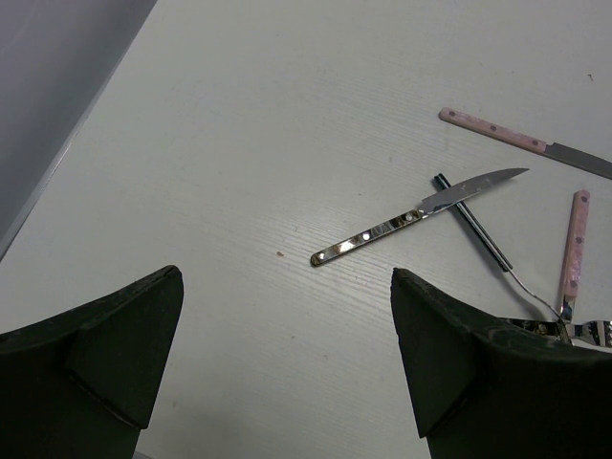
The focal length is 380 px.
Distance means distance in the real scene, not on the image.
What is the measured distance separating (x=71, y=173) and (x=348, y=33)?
0.341 m

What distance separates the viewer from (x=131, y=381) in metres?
0.105

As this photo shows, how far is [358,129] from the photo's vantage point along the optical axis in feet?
1.311

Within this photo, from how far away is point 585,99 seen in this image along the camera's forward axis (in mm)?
412

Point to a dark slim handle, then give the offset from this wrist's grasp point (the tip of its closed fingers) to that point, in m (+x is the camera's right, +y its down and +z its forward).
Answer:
(482,232), offset (0.184, -0.017, 0.215)

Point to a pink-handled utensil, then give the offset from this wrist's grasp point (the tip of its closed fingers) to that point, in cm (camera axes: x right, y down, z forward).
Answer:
(572, 253), offset (27.3, 0.4, 21.4)

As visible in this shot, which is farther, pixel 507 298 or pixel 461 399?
pixel 507 298

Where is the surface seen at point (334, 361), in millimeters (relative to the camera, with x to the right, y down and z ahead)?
(32, 117, 341)

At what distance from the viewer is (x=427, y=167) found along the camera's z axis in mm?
390

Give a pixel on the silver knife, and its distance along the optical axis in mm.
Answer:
[421, 215], 372 mm

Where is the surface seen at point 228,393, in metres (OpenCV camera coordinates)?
(-0.063, 0.143, 0.334)

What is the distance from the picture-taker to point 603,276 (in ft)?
1.192

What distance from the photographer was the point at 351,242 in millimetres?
366

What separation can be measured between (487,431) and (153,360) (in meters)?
0.096

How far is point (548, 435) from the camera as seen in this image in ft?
0.195

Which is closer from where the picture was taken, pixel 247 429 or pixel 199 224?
pixel 247 429

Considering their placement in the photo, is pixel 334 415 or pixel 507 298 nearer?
pixel 334 415

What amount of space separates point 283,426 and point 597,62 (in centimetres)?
51.7

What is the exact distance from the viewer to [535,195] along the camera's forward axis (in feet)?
1.258

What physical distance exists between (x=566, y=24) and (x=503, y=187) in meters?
0.230
